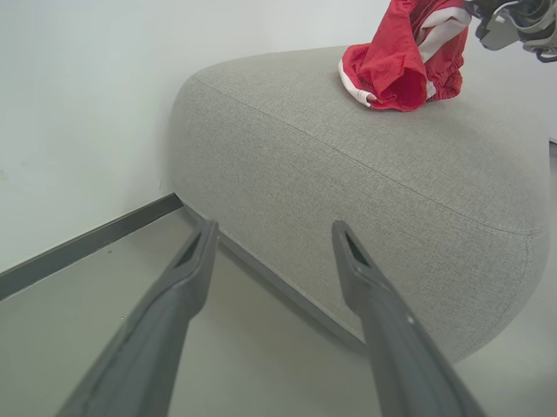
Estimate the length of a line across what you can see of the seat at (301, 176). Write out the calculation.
Actual size ~ 52.0 cm
Endpoints: (168, 130), (546, 263)
Apparent size = sqrt((546 - 168)**2 + (263 - 130)**2) = 401 px
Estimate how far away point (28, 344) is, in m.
0.409
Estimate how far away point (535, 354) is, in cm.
52.4
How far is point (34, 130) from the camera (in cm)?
37.4
